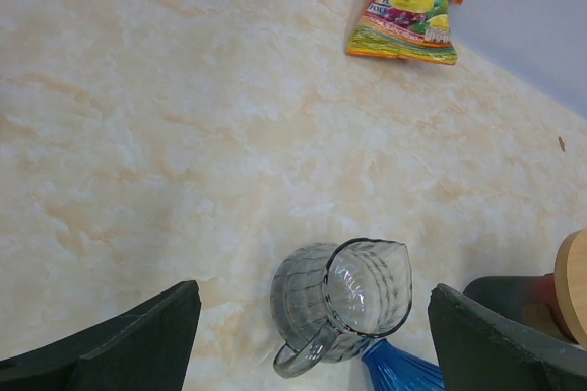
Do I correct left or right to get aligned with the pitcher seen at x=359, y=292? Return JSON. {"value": "right"}
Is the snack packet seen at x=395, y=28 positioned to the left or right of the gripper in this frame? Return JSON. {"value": "right"}
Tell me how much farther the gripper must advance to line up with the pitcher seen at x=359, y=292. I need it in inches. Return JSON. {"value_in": 4}
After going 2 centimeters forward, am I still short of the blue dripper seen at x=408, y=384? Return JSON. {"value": true}
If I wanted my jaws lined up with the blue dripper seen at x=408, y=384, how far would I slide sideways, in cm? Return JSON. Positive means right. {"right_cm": 9}
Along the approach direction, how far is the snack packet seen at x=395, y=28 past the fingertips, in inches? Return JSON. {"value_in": 16}
